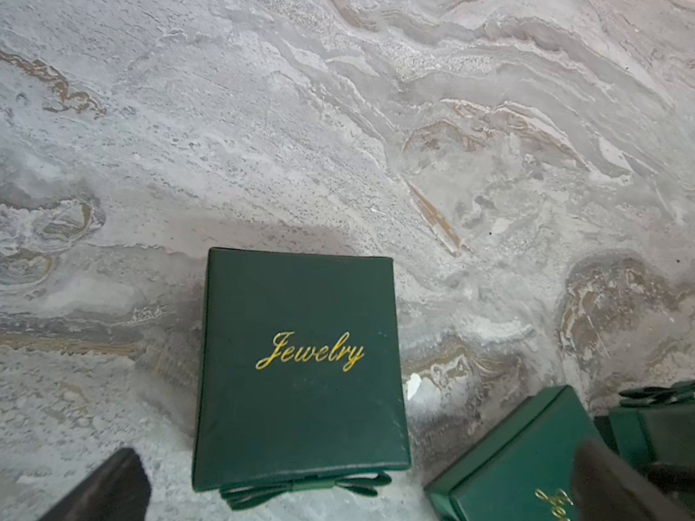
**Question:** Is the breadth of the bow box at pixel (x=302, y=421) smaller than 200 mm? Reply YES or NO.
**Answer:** YES

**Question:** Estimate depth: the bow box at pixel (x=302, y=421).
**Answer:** Approx. 165 mm

